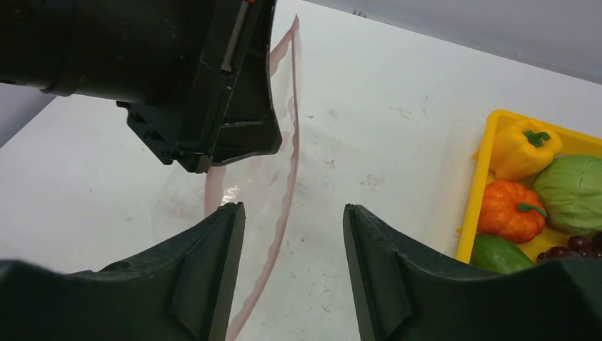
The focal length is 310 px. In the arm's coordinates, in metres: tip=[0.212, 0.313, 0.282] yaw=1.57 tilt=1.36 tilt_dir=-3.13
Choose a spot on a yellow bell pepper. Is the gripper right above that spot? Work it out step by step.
Yellow bell pepper: at (527, 145)
Spot straight below the gripper: (306, 287)
Gap right in the picture ~ 0.285 m
Gap up in the picture ~ 0.156 m
Picture right, in the arm's axes = (cos(yaw), sin(yaw)) = (cos(1.57), sin(1.57)) = (0.001, 1.000)
Picture up, in the arm's axes = (-sin(yaw), cos(yaw)) = (-1.000, 0.001)
Move = gap right * picture right + gap up * picture up = 0.285 * (0.001, 1.000) + 0.156 * (-1.000, 0.001) = (-0.156, 0.285) m
New position = tip + move = (0.212, 0.313) + (-0.156, 0.285) = (0.056, 0.598) m
Distance to move = sqrt((-0.156)**2 + 0.285**2) = 0.325 m
Lined up (within 0.02 m)? 0.325 >= 0.02, so no
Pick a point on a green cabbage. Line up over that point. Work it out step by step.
Green cabbage: at (567, 185)
Spot straight below the gripper: (306, 287)
Gap right in the picture ~ 0.312 m
Gap up in the picture ~ 0.099 m
Picture right, in the arm's axes = (cos(yaw), sin(yaw)) = (cos(1.57), sin(1.57)) = (0.001, 1.000)
Picture up, in the arm's axes = (-sin(yaw), cos(yaw)) = (-1.000, 0.001)
Move = gap right * picture right + gap up * picture up = 0.312 * (0.001, 1.000) + 0.099 * (-1.000, 0.001) = (-0.099, 0.312) m
New position = tip + move = (0.212, 0.313) + (-0.099, 0.312) = (0.113, 0.625) m
Distance to move = sqrt((-0.099)**2 + 0.312**2) = 0.327 m
Lined up already (within 0.02 m)? 0.327 >= 0.02, so no
